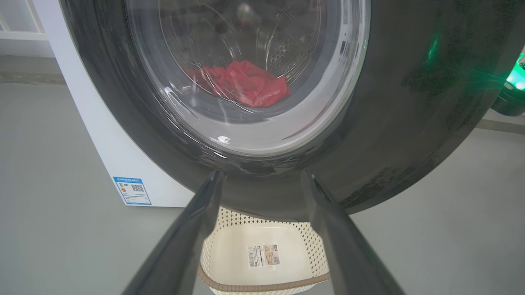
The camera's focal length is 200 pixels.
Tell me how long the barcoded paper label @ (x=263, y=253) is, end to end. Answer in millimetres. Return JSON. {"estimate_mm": 80}
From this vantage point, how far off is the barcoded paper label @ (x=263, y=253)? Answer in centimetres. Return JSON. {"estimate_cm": 52.5}
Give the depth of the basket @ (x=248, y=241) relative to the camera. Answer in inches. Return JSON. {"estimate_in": 21.5}
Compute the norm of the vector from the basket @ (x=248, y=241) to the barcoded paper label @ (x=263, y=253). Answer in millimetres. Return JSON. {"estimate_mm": 52}
